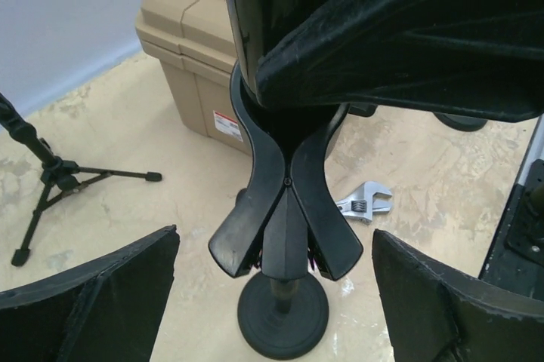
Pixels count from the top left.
If a crop mistakenly cut the part of the tan toolbox seen at (184, 32) out of the photo, which half was removed, right or left? left
If the tan toolbox seen at (184, 32) must end up exactly halfway across the photo, which way does it travel, right or left? right
